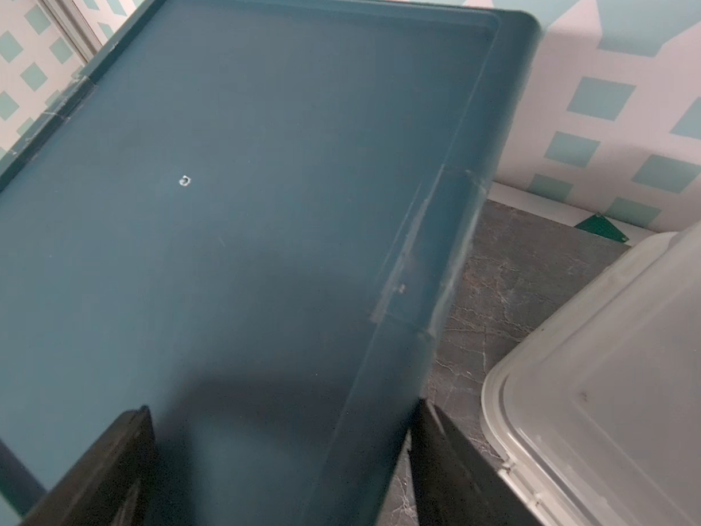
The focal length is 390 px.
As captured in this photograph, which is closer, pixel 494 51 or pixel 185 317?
pixel 185 317

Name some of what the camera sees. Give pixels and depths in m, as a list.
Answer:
- pale grey plastic case (663, 396): 0.180 m

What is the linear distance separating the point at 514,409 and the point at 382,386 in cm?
14.6

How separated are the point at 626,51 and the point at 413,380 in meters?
0.278

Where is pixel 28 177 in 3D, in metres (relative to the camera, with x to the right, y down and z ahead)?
(-0.138, -0.034, 0.140)

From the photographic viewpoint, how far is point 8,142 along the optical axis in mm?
482

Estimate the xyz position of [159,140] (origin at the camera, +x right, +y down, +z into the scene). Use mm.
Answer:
(-77, -46, 141)

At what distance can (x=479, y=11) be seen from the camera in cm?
14.7

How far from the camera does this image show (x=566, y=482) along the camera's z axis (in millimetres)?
210

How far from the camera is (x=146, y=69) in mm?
160

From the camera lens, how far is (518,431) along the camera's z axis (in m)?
0.222

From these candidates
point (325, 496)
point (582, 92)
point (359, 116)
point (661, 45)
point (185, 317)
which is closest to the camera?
point (325, 496)

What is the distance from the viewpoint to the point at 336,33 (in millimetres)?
155

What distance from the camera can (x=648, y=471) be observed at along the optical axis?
0.563 ft

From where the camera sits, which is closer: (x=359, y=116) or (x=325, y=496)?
(x=325, y=496)

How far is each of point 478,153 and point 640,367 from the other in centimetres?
11.8

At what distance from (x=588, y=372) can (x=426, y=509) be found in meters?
0.113

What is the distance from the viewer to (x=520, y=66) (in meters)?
0.138
